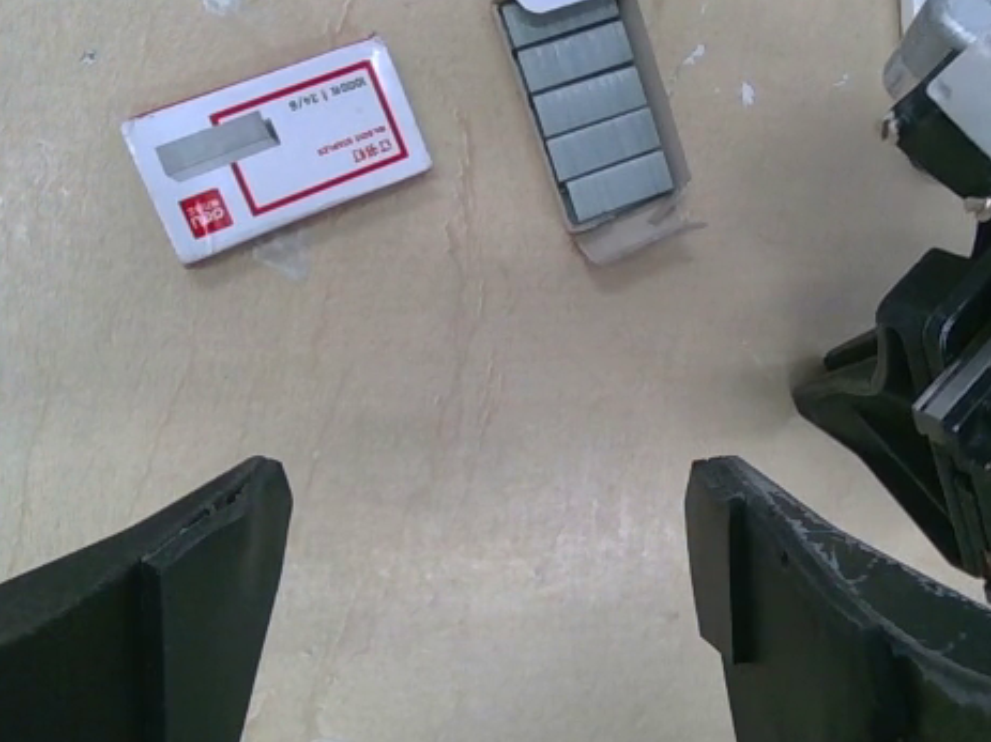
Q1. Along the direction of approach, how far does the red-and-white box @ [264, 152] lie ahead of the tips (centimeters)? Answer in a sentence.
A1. Ignoring sideways offset, the red-and-white box @ [264, 152] is ahead of the fingertips along the tool axis by 10.4 cm.

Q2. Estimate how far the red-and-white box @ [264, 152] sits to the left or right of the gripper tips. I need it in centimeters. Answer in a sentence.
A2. The side offset from the fingertips to the red-and-white box @ [264, 152] works out to 6.3 cm to the left.

